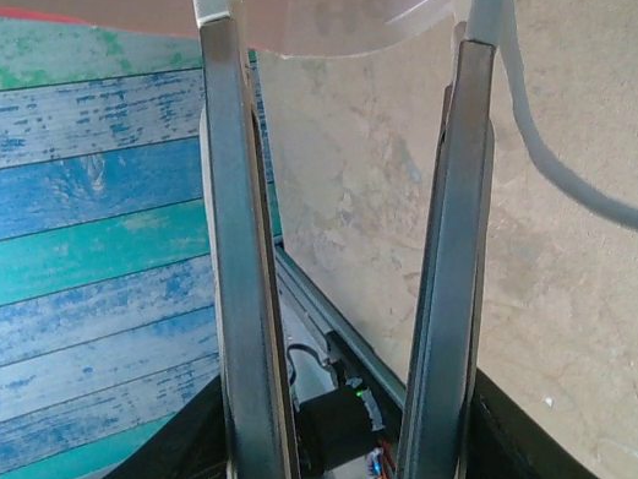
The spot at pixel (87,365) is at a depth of 66 cm.
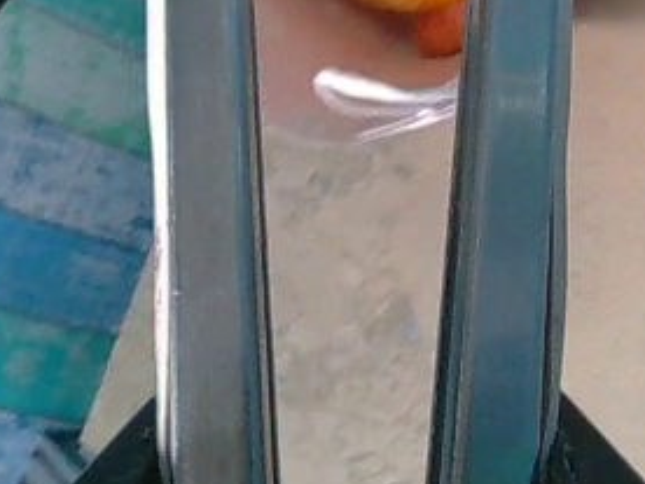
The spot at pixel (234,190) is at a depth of 8 cm.
